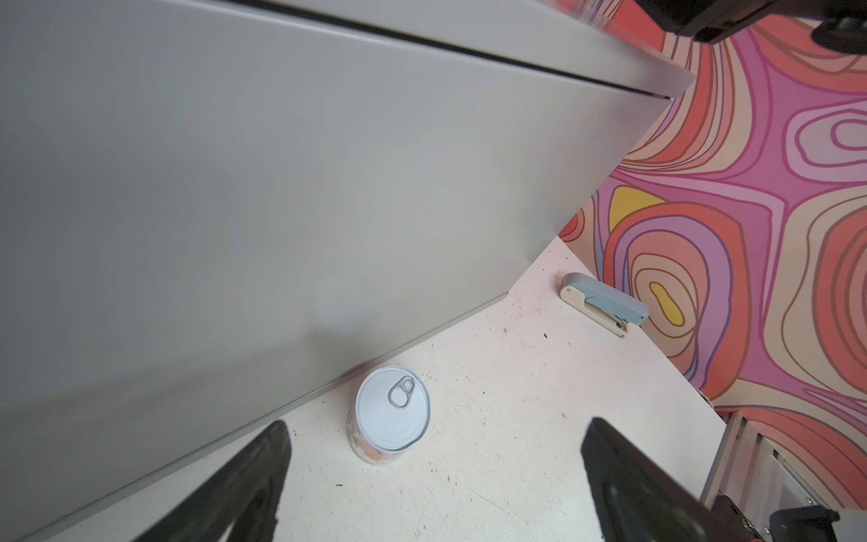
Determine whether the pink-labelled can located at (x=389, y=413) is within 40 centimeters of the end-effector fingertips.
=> yes
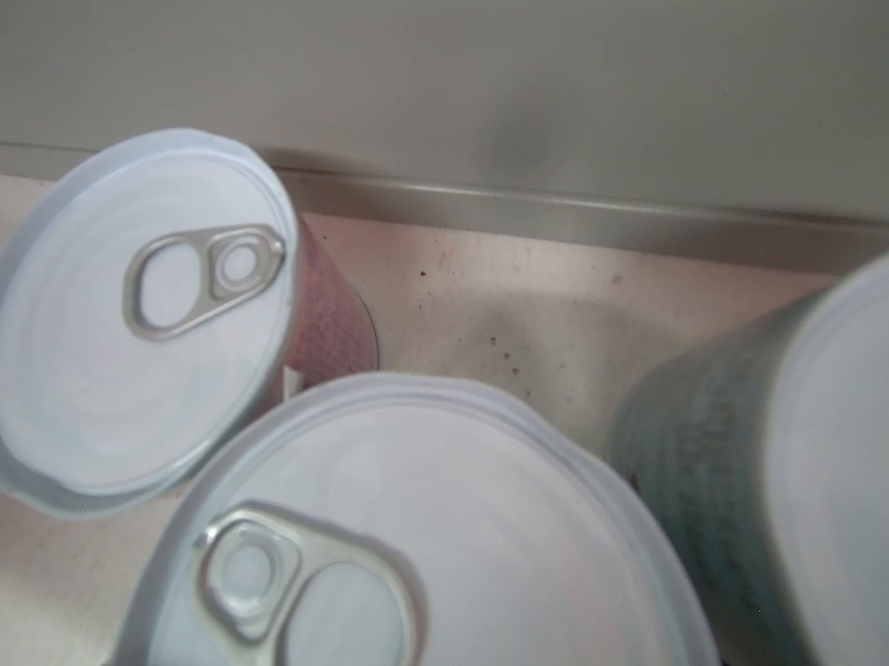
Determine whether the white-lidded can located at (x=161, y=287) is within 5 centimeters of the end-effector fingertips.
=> no
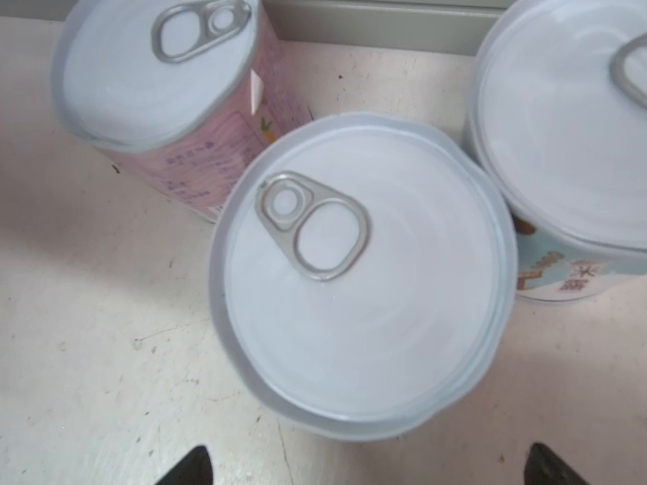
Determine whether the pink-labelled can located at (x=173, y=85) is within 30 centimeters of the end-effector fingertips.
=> yes
